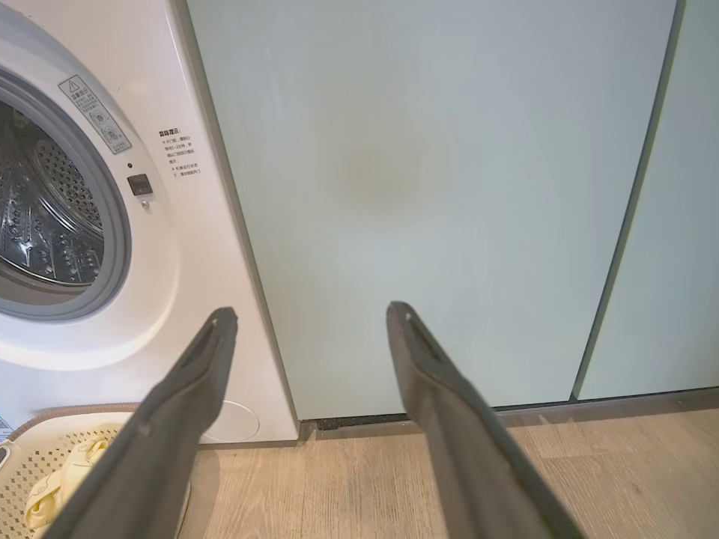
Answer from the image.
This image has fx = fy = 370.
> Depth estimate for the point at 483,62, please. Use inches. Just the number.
12.6
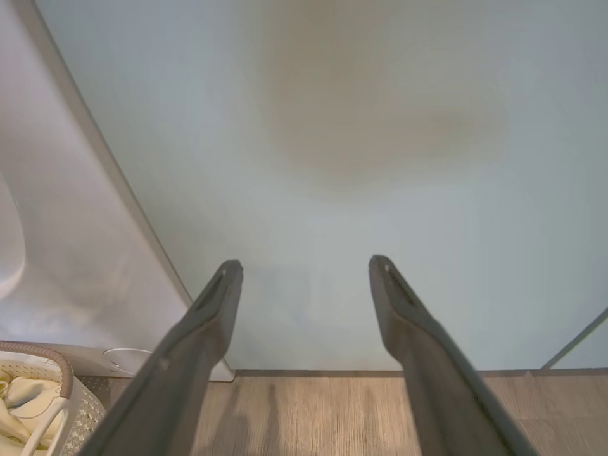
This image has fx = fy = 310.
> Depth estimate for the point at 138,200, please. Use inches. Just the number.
8.0
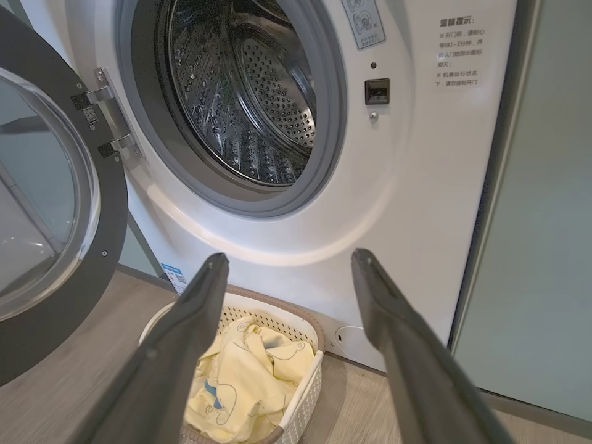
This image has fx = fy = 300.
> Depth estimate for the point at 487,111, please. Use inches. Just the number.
8.6
